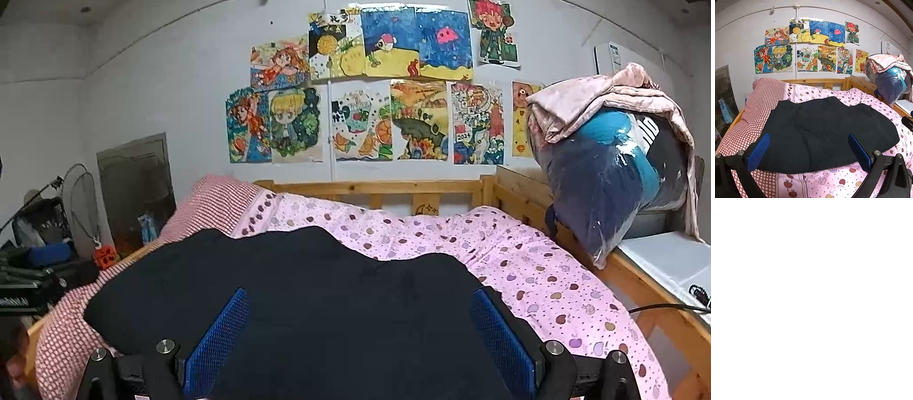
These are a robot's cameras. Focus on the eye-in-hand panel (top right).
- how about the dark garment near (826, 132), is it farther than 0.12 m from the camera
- Yes
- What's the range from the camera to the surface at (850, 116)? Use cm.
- 30.6 cm
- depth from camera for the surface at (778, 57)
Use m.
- 1.017 m
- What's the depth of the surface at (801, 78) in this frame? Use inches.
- 44.9 in
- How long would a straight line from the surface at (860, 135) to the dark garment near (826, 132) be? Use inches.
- 3.9 in
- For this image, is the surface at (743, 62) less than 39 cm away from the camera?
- No
